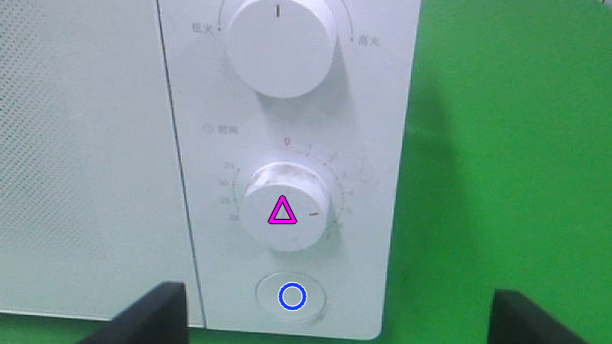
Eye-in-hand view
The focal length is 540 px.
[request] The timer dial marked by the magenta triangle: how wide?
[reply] Width-wise, the timer dial marked by the magenta triangle comes in at 3.5 cm.
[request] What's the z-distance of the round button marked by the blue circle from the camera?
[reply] The round button marked by the blue circle lies at roughly 26.3 cm from the camera.
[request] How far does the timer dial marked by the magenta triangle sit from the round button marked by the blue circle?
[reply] The round button marked by the blue circle and the timer dial marked by the magenta triangle sit about 6.4 cm from each other.
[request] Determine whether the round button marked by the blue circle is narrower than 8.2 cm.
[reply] Yes
